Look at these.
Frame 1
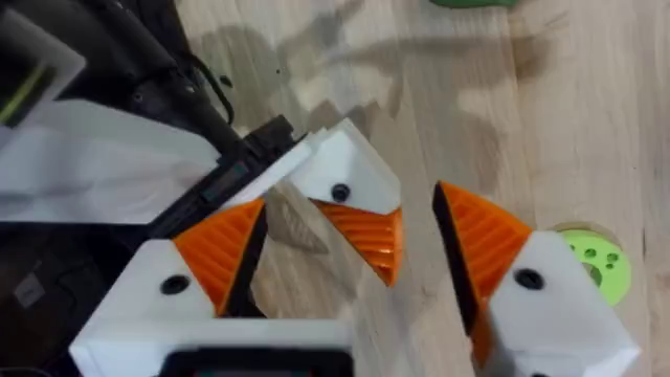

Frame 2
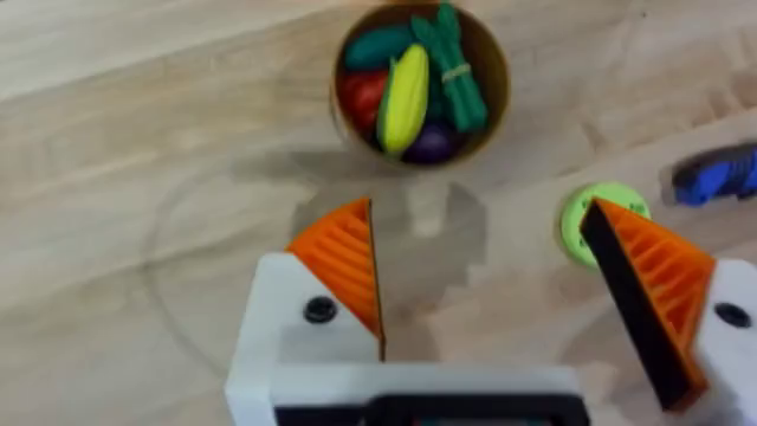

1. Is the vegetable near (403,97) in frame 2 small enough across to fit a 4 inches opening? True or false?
true
